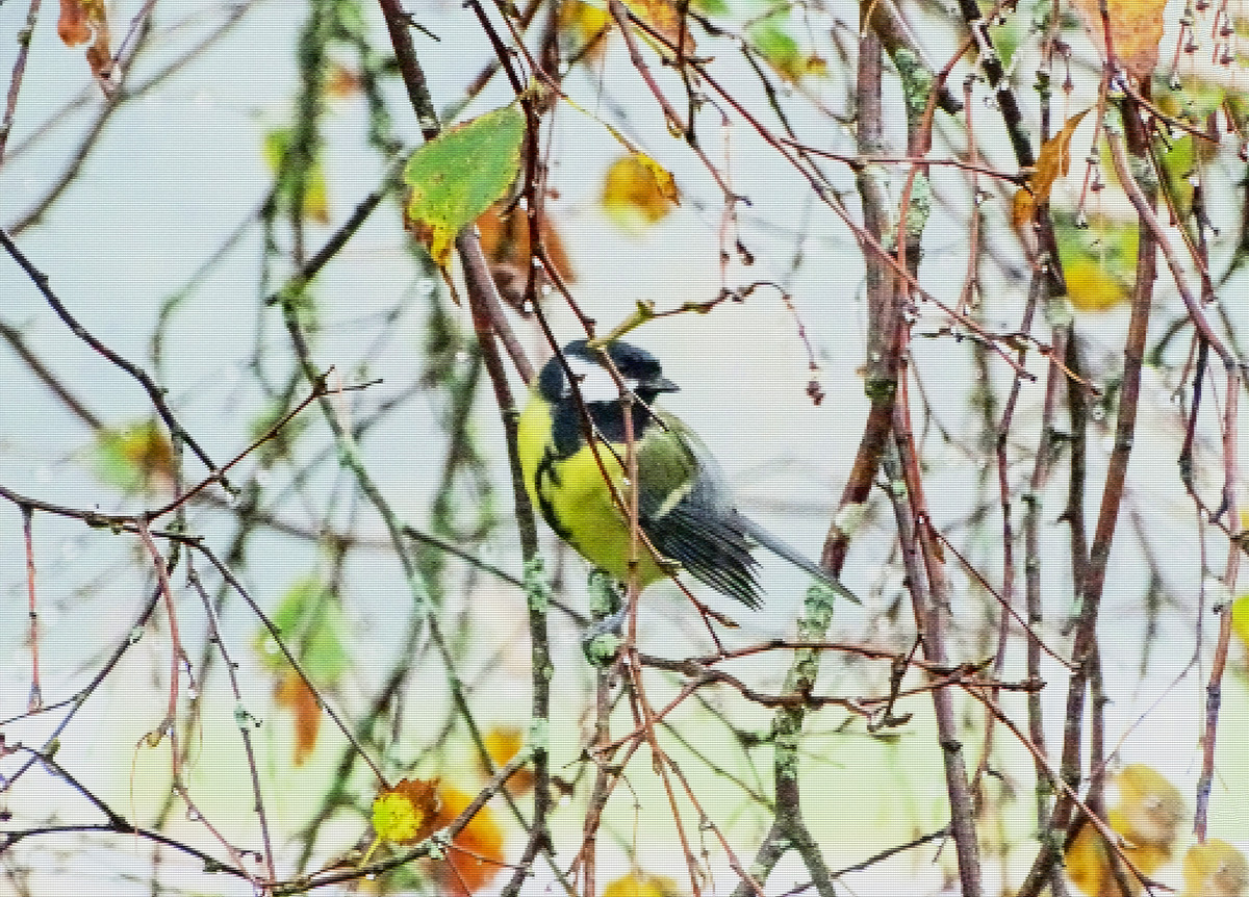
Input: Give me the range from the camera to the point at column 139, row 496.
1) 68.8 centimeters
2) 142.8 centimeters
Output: 1
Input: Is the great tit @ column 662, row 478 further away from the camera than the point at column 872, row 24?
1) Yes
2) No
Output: 1
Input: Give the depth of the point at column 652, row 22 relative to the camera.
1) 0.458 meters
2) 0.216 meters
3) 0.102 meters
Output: 1
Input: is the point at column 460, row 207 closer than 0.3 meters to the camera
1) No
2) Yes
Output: 1
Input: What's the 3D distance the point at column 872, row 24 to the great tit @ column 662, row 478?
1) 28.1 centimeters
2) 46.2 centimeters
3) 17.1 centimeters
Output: 3
